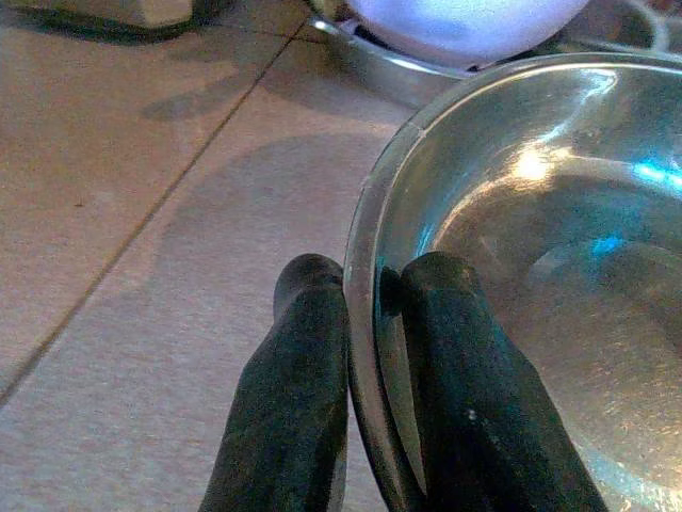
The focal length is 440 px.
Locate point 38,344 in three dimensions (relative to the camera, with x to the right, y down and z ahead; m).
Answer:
(-0.087, 0.025, 0.122)

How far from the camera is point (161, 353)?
12.2cm

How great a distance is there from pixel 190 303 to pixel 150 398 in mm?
30

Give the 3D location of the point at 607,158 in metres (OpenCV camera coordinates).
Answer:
(0.093, -0.034, 0.150)

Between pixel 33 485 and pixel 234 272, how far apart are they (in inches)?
2.87

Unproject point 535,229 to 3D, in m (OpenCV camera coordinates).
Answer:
(0.063, -0.008, 0.141)

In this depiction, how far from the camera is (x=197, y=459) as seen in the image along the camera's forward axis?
0.105 m

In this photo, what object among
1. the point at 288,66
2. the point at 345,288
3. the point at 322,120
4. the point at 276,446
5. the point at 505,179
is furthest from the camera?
the point at 288,66

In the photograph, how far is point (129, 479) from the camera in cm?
10.2

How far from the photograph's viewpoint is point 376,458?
0.232 feet

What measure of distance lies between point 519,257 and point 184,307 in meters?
0.106

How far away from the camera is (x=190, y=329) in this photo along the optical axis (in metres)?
0.127

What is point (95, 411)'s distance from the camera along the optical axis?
0.111 meters

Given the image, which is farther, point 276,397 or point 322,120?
point 322,120

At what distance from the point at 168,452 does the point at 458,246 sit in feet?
0.322

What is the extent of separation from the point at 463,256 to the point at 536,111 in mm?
53

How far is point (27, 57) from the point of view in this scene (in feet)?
0.706

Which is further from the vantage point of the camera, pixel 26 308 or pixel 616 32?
pixel 616 32

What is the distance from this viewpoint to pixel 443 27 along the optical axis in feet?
0.563

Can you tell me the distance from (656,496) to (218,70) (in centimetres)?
23.2

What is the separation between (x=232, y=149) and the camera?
0.588 ft

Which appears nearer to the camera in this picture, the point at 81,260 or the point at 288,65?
the point at 81,260

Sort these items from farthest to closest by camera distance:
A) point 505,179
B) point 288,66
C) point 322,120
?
point 288,66 → point 322,120 → point 505,179
